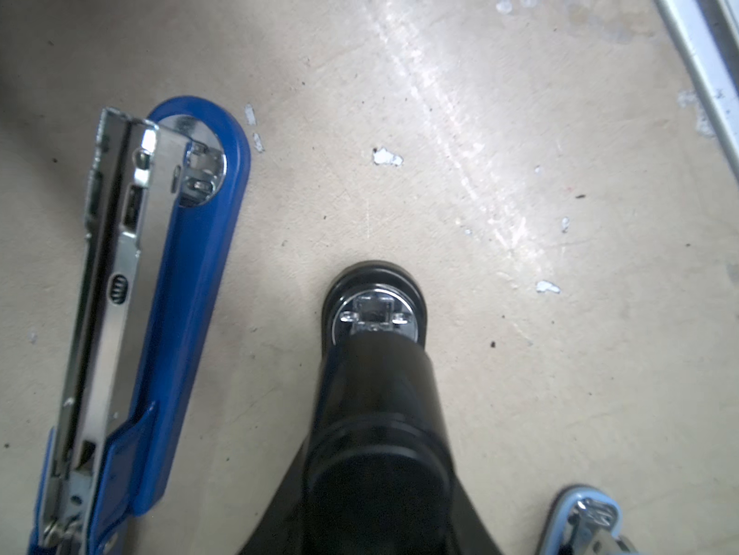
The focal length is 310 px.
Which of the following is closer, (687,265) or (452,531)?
(452,531)

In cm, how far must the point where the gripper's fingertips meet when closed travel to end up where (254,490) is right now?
7.5

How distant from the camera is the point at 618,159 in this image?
0.390 ft

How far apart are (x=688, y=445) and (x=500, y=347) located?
3.82 inches

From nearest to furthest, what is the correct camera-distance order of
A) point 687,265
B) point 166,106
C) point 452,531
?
point 452,531, point 166,106, point 687,265

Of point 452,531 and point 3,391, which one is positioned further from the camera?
point 3,391

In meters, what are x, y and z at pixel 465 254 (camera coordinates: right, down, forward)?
(0.038, -0.009, 0.123)

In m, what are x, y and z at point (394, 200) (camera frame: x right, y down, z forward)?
(0.009, -0.028, 0.119)

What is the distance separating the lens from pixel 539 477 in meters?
0.140

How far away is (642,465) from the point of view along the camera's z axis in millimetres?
141

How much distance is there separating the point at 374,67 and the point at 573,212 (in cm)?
9.2

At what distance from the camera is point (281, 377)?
12.9 centimetres

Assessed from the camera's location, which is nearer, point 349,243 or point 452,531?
point 452,531

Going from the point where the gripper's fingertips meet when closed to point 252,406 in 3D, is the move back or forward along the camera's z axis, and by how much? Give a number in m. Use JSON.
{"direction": "forward", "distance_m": 0.035}

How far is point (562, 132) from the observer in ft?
0.382

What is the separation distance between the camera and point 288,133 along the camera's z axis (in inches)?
4.48

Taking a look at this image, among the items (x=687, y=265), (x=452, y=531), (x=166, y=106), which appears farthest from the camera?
(x=687, y=265)

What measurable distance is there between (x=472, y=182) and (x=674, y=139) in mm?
80

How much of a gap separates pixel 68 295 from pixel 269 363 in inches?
3.19

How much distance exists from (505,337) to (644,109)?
3.80 inches

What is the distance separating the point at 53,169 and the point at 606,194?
0.210m

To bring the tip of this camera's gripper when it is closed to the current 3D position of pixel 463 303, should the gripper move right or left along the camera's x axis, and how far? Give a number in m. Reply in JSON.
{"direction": "right", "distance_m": 0.039}

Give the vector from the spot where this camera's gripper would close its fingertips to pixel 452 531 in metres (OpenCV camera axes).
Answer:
(0.016, -0.005, -0.038)

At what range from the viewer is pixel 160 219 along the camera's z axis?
9.3 centimetres

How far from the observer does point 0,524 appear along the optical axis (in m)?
0.137

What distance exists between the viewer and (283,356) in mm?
128

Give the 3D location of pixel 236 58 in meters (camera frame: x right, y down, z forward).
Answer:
(-0.048, -0.074, 0.109)
